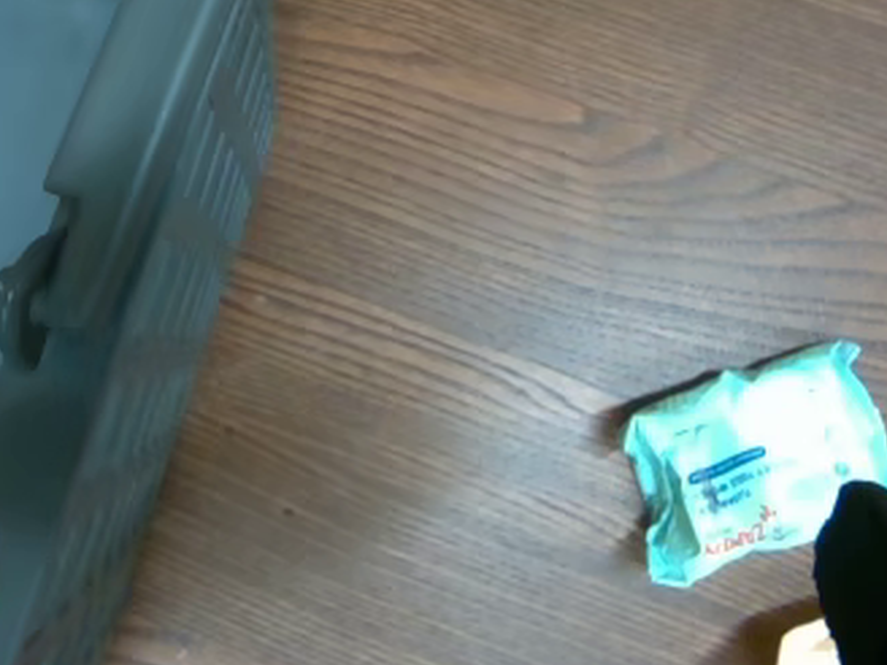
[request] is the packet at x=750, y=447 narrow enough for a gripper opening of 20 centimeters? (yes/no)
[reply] Yes.
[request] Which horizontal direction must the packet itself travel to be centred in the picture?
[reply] Left.
